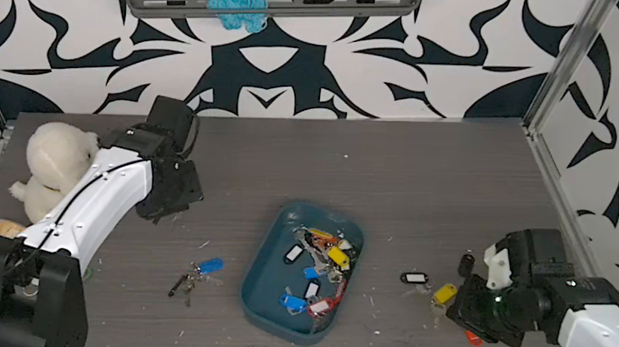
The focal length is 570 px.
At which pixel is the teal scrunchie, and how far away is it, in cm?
(241, 7), 92.4 cm
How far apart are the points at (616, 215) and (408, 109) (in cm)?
44.2
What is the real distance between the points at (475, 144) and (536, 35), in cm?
25.0
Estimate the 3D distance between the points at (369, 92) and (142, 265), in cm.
60.0
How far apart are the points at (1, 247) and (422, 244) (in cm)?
74.2
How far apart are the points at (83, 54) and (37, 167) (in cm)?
31.6
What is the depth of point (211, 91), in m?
1.21
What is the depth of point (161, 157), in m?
0.68
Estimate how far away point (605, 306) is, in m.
0.58
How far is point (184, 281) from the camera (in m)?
0.96
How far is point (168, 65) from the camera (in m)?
1.15
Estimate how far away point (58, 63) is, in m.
1.14
